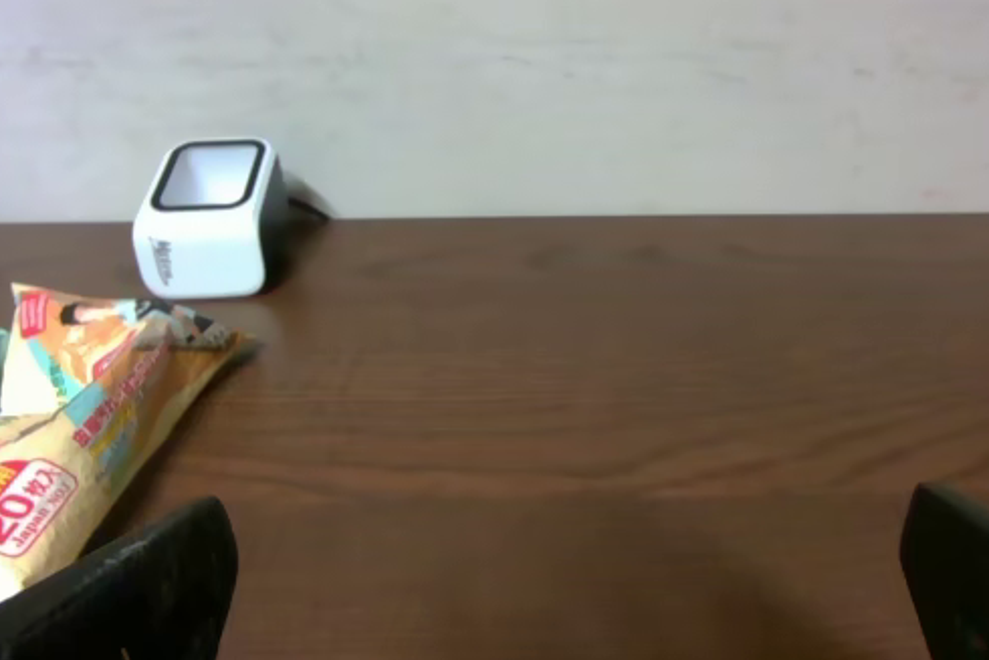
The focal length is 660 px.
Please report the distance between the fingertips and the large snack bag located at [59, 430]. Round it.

Around 29 cm.

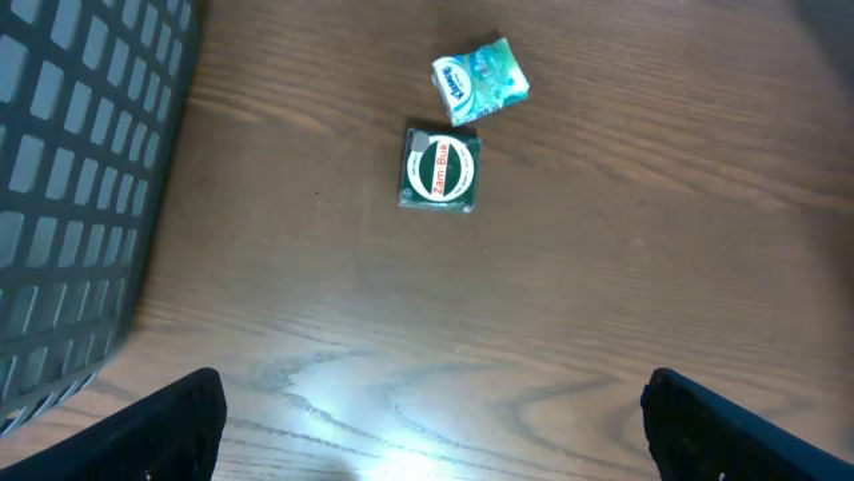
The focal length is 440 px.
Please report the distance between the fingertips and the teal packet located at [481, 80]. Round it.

Around 32 cm.

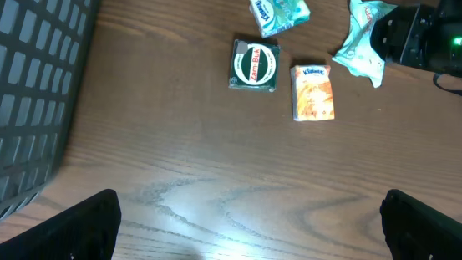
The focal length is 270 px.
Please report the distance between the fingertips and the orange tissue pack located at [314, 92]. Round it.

Around 28 cm.

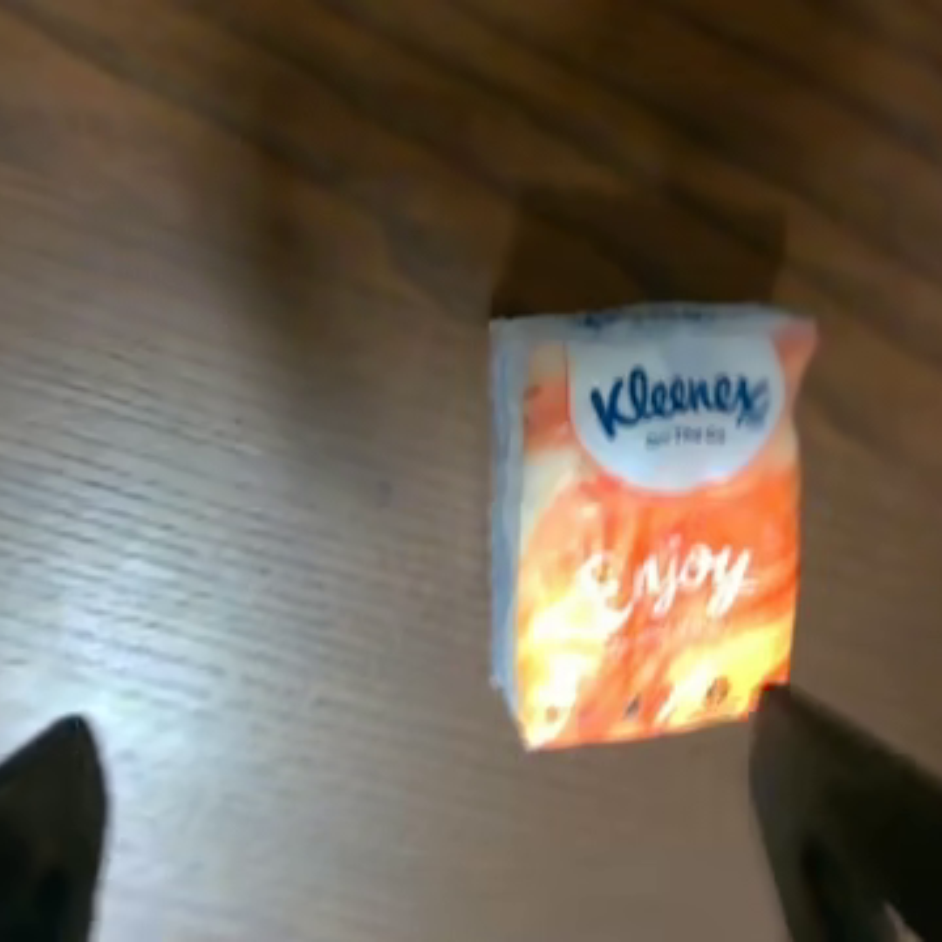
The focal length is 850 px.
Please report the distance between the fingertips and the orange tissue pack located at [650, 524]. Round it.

Around 6 cm.

